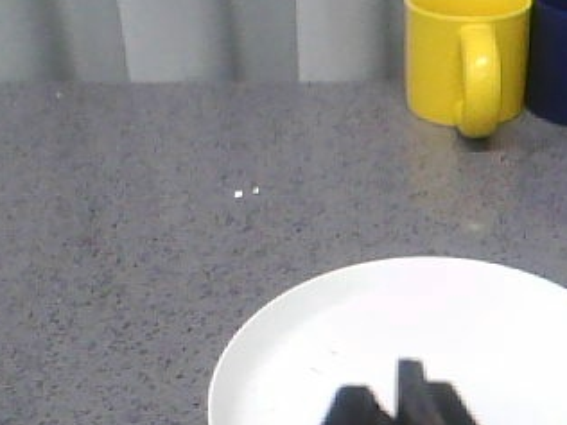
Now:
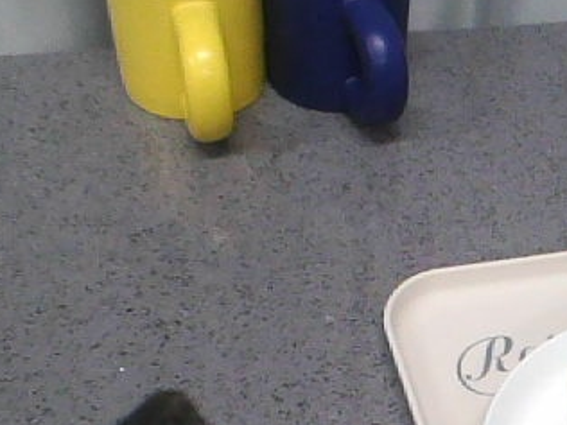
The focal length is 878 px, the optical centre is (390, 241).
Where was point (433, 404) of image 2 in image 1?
out of view
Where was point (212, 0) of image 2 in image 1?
[492, 24]
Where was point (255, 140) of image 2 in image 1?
[513, 142]
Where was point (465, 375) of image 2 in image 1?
out of view
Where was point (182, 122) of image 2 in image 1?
[453, 127]
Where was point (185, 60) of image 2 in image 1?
[466, 66]
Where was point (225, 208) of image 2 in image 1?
[487, 184]
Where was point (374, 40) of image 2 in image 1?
out of view
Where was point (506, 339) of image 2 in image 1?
out of view
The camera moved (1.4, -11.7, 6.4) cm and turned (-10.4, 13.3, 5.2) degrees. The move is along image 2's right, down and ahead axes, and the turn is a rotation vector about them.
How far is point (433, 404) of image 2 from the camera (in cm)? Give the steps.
In image 1: out of view, so can't triangulate
Depth ≈ 37.5 cm
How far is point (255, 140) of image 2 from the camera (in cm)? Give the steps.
In image 1: (513, 142)
Lens distortion: small
Corrected for the turn = (513, 142) rotated by (10.4, -13.3, -5.2) degrees = (291, -26)
Parallax in y = -26 - 140 = -166 px
Pixels from centre = -26 - 241 = -267 px
Depth = (focal length * move down - pixels from centre * move ahead) / parallax = (878 * (-11.7) - (-267) * 6.4) / (-166) = (-10272.6 - (-1708.8)) / (-166) = -8563.8 / (-166) = 51.6 cm
